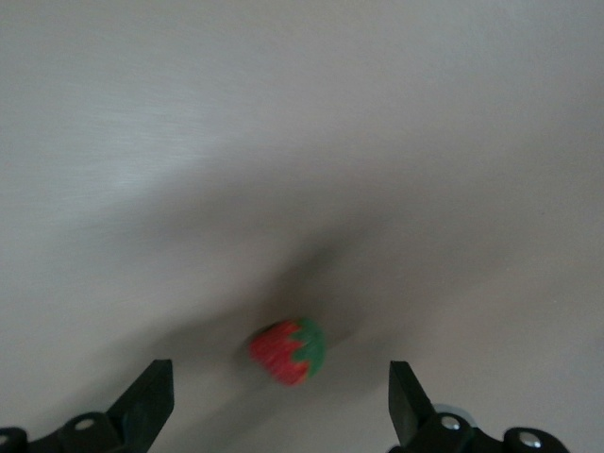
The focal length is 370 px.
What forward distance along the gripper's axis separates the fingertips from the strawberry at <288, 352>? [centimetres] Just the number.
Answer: 0.8
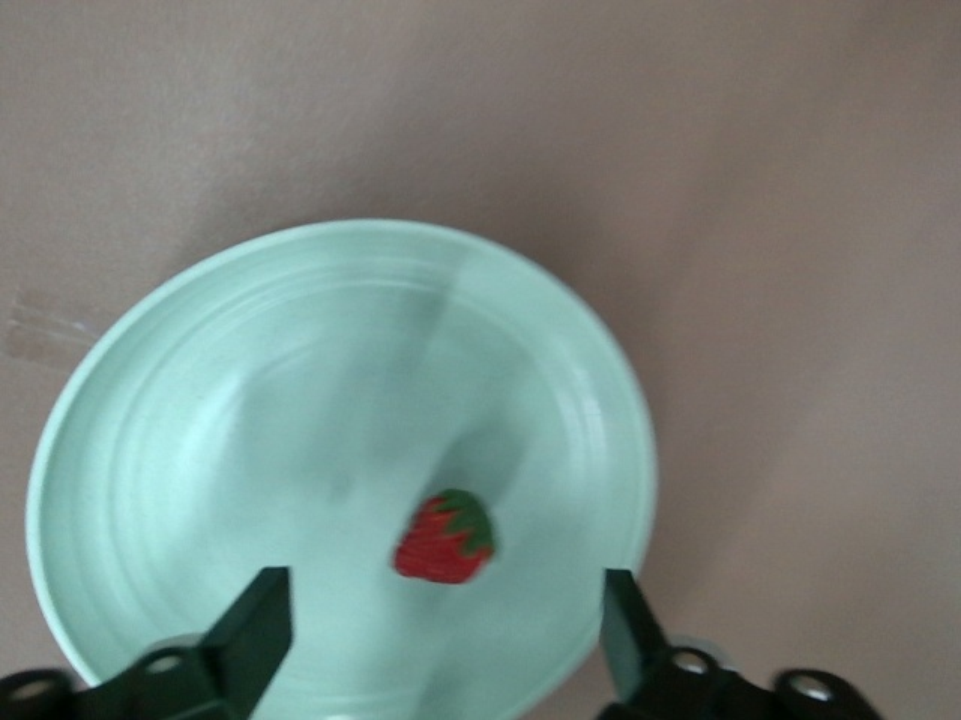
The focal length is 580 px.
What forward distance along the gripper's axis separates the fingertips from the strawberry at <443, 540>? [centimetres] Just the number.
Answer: 3.0
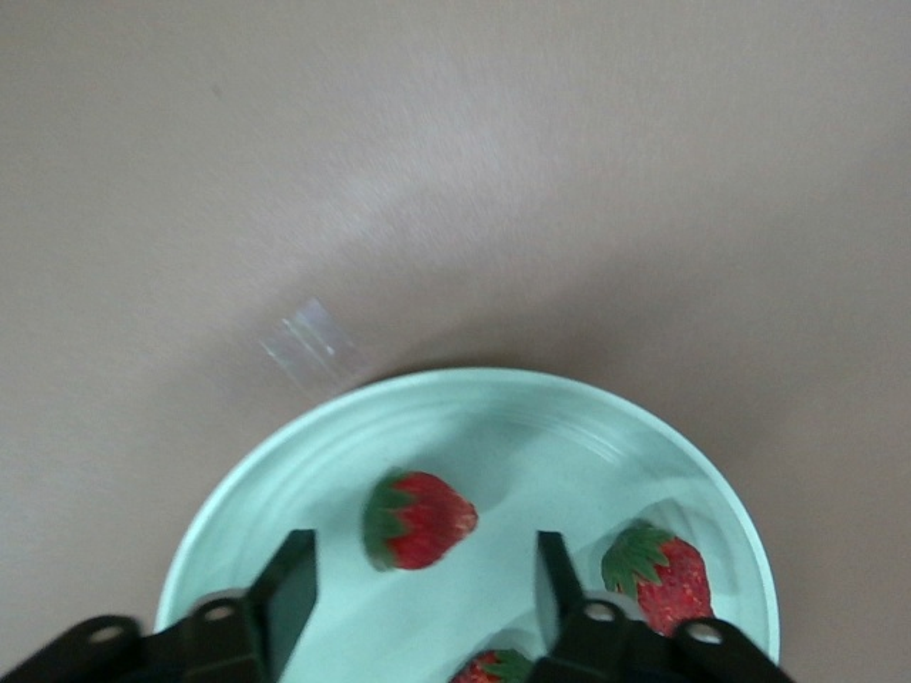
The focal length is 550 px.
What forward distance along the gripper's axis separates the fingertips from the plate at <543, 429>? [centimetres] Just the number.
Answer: 2.1
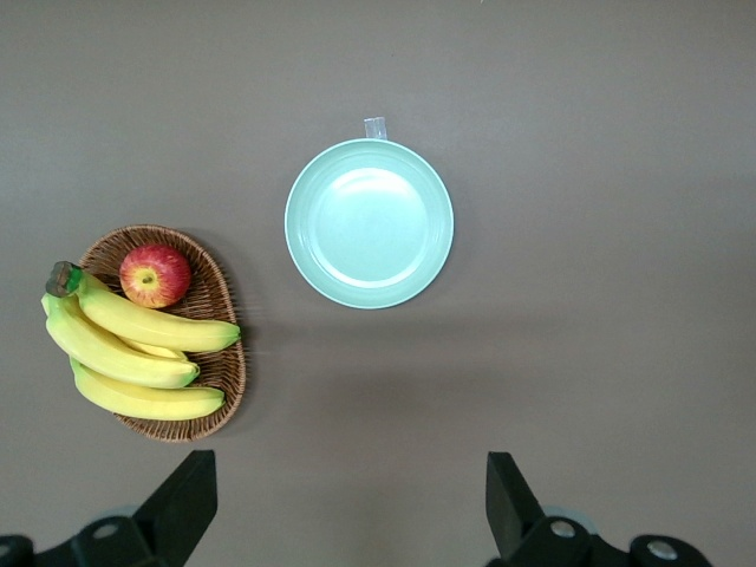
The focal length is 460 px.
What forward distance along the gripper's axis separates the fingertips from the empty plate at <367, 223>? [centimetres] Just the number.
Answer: 39.8
